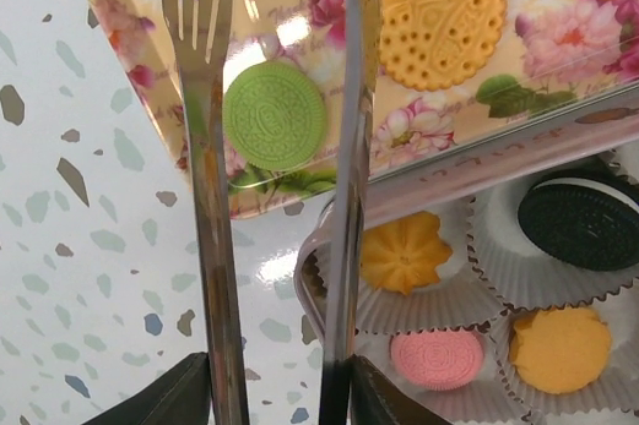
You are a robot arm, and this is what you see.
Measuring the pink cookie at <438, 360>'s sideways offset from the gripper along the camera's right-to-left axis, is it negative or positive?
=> negative
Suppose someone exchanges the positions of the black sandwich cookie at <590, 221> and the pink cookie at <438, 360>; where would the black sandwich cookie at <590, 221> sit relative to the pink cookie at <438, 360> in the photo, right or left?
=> left
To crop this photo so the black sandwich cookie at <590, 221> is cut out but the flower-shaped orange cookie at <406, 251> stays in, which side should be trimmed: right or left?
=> right
